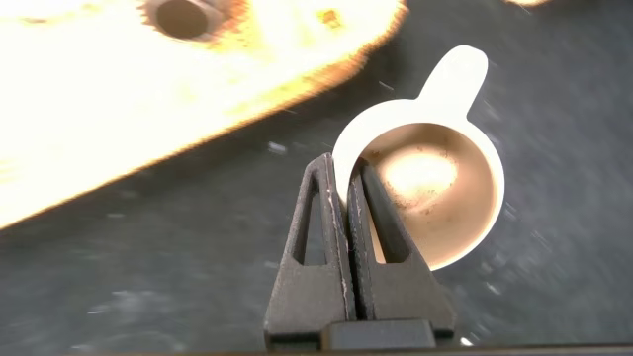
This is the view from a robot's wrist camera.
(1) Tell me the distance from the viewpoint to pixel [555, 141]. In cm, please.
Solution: 24.0 centimetres, roughly.
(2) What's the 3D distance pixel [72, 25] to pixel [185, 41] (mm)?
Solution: ~70 millimetres
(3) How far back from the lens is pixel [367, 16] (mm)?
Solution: Approximately 163 millimetres.
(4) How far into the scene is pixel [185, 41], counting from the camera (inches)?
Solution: That's 8.1 inches.
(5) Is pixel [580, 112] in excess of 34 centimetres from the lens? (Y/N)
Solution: N
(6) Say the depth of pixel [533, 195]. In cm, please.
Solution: It's about 24.0 centimetres away.
